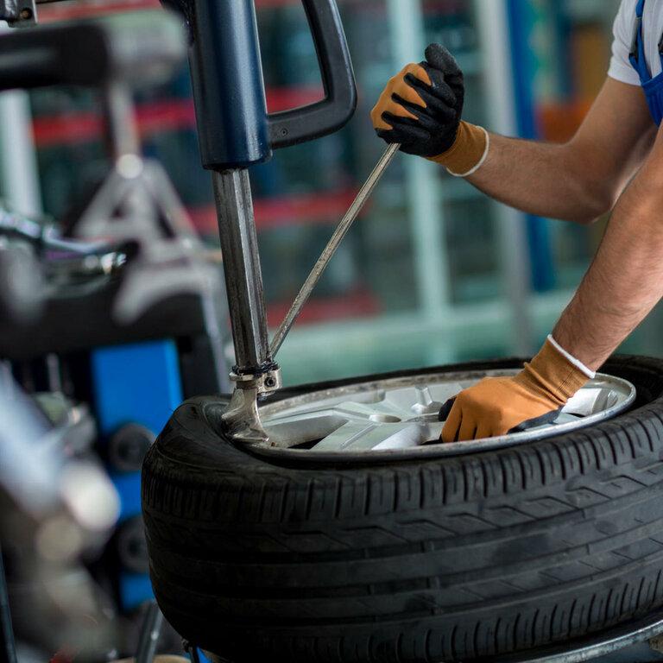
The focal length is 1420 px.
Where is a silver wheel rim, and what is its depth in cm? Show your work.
Pixel: (413, 419)
Endpoints: (265, 426), (633, 400)
Size in the image = sqrt((633 - 265)^2 + (426 - 400)^2) = 369 px
Real size ≈ 47.1 cm
Distance from the camera = focal length * real size / size in the image = 1420 * 47.1 / 369 = 181.3 cm
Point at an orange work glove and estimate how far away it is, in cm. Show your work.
Pixel: (516, 397)
Endpoints: (442, 432), (584, 366)
Size in the image = sqrt((584 - 442)^2 + (432 - 366)^2) = 157 px
Real size ≈ 18.2 cm
Distance from the camera = focal length * real size / size in the image = 1420 * 18.2 / 157 = 164.6 cm
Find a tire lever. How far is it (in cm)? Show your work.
Pixel: (331, 247)
Endpoints: (271, 356), (394, 143)
Size in the image = sqrt((394 - 271)^2 + (356 - 143)^2) = 246 px
Real size ≈ 29.0 cm
Distance from the camera = focal length * real size / size in the image = 1420 * 29.0 / 246 = 167.4 cm
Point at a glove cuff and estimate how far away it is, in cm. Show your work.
Pixel: (552, 375)
Endpoints: (524, 368), (584, 382)
Size in the image = sqrt((584 - 524)^2 + (382 - 368)^2) = 62 px
Real size ≈ 7.5 cm
Distance from the camera = focal length * real size / size in the image = 1420 * 7.5 / 62 = 171.8 cm
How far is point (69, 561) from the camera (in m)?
2.612
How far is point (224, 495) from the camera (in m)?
1.488
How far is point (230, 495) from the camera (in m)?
1.483
